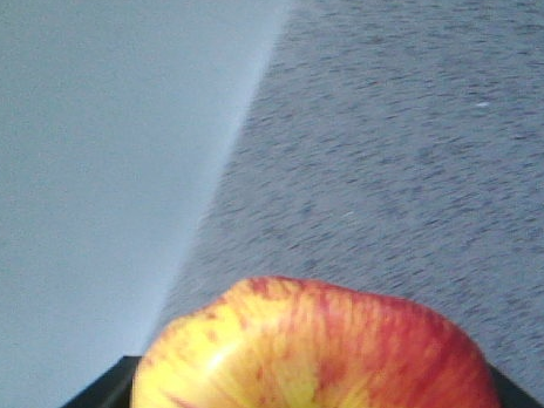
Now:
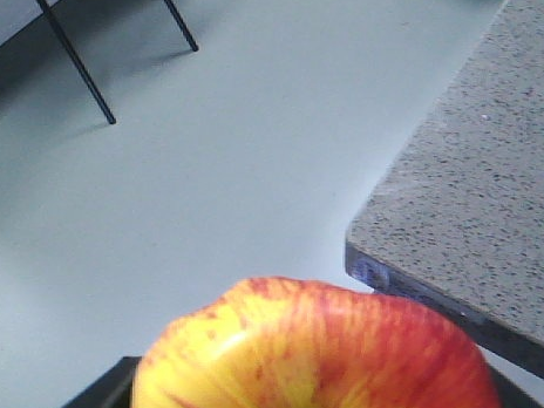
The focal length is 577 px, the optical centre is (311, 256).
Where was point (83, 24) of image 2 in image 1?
out of view
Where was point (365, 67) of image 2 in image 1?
out of view
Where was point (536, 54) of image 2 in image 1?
[306, 146]
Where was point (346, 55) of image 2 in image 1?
out of view
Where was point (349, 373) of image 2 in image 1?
moved
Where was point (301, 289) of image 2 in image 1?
moved
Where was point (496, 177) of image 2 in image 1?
hidden
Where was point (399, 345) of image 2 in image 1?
moved
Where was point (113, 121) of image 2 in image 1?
out of view
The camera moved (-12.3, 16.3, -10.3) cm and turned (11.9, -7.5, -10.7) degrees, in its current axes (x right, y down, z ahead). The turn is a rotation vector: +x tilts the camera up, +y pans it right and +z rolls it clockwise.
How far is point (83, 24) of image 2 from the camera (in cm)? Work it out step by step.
In image 1: out of view, so can't triangulate
Depth ≈ 181.4 cm
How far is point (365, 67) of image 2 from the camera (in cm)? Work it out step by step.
In image 1: out of view, so can't triangulate
Depth ≈ 166.4 cm
